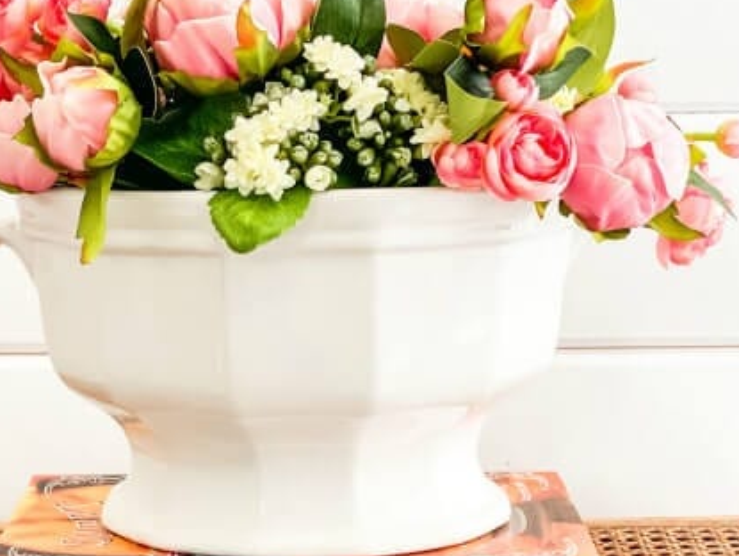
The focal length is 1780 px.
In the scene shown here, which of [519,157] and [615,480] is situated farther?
[615,480]

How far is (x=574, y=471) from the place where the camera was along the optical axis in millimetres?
1269

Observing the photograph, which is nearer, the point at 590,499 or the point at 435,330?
the point at 435,330

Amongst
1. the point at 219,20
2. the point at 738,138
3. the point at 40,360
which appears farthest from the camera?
the point at 40,360

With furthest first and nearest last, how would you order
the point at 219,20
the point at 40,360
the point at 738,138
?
the point at 40,360, the point at 738,138, the point at 219,20

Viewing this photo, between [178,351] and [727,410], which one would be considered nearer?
[178,351]

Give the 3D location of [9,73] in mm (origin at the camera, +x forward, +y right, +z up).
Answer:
(829, -168, 95)

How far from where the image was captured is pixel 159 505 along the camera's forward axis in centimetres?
90

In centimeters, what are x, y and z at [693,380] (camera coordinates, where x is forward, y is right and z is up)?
(126, 23, -7)

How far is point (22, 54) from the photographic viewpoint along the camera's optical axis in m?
0.83

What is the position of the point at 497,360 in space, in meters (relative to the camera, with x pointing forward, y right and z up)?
(0.87, 0.06, -0.04)

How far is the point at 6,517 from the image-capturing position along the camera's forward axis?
4.07 ft

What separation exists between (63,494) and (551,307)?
30 cm

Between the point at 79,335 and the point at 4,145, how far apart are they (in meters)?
0.11

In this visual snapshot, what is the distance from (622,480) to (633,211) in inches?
19.3

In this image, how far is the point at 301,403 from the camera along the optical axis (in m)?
0.84

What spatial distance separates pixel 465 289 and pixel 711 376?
0.47 m

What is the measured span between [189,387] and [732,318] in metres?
0.53

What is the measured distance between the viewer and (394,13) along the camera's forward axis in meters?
0.86

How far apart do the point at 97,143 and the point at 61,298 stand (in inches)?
4.9

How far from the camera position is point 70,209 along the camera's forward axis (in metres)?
0.84

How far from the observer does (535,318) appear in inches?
35.0

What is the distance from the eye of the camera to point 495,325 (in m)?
0.86
